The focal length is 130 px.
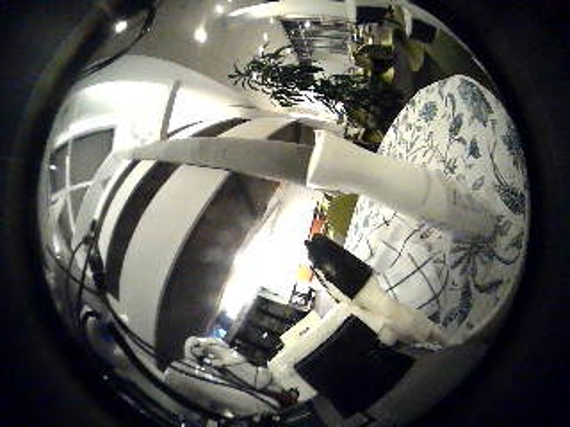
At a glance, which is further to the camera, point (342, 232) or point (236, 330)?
point (236, 330)

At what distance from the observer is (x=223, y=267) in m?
2.559

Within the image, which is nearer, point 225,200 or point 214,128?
point 225,200

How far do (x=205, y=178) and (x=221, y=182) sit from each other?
1.119ft

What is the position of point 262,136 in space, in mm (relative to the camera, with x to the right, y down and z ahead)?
(-466, -1624, 2701)

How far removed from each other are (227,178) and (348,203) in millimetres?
1756

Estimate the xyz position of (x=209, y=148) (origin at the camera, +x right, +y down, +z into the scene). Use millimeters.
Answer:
(-1279, -1065, 2009)

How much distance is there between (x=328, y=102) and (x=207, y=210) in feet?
7.515

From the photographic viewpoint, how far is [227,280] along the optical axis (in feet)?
9.329

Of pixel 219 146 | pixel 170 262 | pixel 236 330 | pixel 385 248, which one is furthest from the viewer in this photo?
pixel 236 330

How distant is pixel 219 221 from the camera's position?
2115 mm

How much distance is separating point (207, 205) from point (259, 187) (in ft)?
4.529

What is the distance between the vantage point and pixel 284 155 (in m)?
1.789

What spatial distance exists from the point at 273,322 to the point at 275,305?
53.3 cm

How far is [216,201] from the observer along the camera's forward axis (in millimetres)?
1904

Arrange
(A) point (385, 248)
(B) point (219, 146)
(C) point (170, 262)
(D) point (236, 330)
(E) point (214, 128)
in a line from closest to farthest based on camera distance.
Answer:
1. (A) point (385, 248)
2. (C) point (170, 262)
3. (B) point (219, 146)
4. (D) point (236, 330)
5. (E) point (214, 128)

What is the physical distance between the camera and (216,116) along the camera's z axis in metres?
4.008

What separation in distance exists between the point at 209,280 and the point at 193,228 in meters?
1.237

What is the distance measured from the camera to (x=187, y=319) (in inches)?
66.42

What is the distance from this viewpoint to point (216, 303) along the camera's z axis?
8.517 ft

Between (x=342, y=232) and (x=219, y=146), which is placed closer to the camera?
(x=342, y=232)

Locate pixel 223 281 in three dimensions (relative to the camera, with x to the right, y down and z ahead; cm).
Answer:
(-137.7, 162.3, 270.6)

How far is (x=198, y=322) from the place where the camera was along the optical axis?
78.07 inches
